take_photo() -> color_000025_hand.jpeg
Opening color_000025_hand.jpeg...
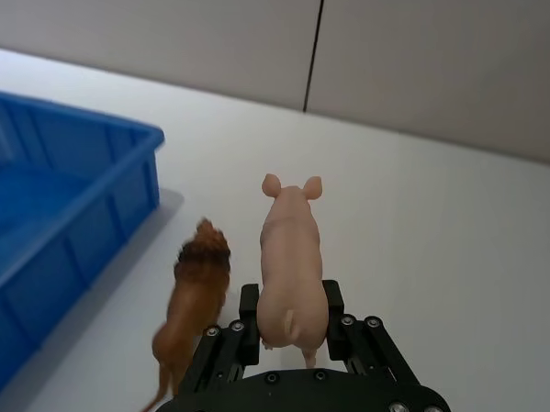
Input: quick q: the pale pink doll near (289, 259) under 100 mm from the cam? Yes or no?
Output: No.
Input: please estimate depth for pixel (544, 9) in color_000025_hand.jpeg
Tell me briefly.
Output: Estimated at 369 mm.
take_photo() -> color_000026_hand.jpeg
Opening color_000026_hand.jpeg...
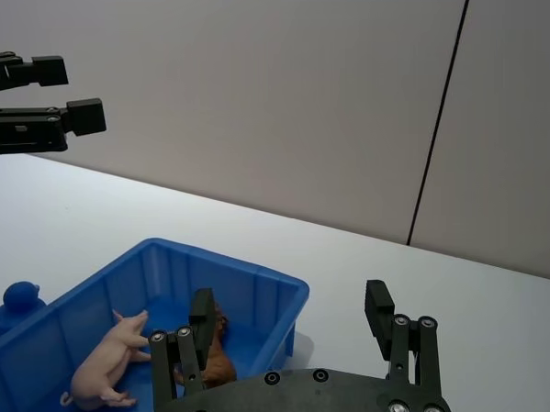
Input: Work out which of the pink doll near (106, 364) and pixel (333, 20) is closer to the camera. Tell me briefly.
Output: The pink doll near (106, 364).
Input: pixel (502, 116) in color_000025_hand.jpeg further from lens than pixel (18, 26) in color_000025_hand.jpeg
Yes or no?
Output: No.
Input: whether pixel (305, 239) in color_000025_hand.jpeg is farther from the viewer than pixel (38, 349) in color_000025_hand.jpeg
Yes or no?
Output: No.
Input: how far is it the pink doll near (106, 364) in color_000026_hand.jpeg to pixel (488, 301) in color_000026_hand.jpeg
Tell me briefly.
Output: About 401 mm, straight-line.
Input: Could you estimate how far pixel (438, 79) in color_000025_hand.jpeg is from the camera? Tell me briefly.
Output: 443 mm or so.
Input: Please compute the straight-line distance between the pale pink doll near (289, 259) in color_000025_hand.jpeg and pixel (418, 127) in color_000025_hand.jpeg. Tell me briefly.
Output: I'd say 401 mm.
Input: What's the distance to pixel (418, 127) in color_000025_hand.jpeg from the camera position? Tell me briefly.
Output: Its depth is about 489 mm.
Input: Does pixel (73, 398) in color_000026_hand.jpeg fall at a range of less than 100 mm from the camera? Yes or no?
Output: No.
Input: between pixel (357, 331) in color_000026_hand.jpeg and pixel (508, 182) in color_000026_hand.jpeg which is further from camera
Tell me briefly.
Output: Pixel (508, 182) in color_000026_hand.jpeg is deeper.
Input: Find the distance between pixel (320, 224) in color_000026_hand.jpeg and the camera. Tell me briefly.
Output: Approximately 569 mm.
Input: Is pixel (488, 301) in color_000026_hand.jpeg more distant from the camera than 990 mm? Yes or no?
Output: No.
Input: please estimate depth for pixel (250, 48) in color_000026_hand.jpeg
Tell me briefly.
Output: Roughly 496 mm from the viewpoint.
